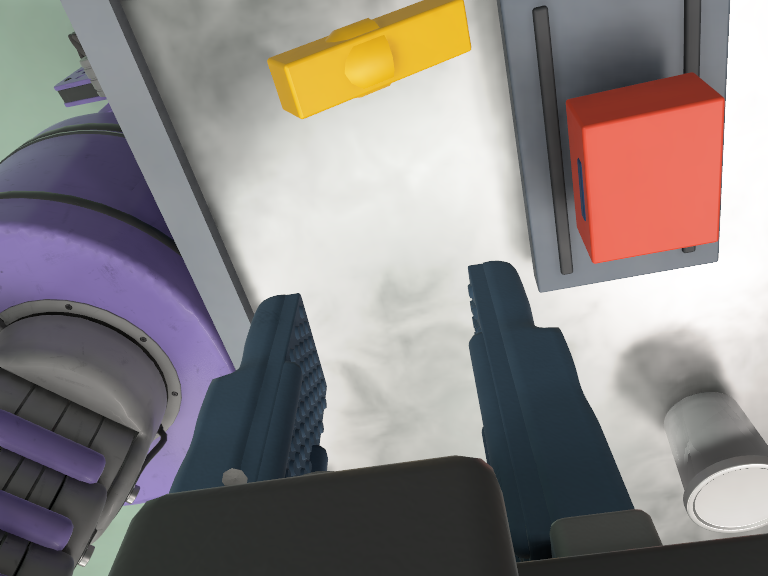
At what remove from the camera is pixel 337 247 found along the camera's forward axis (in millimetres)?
530

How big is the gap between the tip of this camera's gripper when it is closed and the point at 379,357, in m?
0.44

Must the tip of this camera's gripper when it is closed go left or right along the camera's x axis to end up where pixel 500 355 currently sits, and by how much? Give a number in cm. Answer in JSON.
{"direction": "right", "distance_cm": 1.8}

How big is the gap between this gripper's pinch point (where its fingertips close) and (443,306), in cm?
40.5

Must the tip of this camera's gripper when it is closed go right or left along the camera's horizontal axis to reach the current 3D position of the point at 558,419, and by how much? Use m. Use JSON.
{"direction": "right", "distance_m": 0.024}

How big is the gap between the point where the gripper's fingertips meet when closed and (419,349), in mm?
432

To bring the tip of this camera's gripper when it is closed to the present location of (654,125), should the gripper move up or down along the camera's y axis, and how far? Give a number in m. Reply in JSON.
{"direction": "up", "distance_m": 0.097}

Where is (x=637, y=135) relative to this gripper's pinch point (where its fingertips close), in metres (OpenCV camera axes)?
(0.135, -0.092, 0.203)

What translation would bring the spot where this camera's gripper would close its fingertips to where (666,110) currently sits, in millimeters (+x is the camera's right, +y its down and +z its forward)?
(147, -104, 195)

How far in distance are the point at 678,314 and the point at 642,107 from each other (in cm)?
25.3

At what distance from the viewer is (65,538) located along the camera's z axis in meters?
0.44

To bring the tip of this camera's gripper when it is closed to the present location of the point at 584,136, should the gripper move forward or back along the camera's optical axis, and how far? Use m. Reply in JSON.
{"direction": "forward", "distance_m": 0.204}

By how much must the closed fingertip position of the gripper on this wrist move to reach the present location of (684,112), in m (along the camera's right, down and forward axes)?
(0.157, -0.102, 0.195)

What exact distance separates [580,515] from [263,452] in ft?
0.17

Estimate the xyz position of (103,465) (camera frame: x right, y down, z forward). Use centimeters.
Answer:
(-21.0, 13.3, 49.9)

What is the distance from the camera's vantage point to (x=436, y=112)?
466 mm

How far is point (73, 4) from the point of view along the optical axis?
41.9 cm

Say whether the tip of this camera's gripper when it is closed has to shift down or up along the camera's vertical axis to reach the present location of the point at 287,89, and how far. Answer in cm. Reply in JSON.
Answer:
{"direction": "up", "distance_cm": 10.8}

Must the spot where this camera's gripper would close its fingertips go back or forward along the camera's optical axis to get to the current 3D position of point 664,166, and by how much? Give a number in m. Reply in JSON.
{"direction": "forward", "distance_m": 0.213}

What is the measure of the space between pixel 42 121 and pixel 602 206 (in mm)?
1379
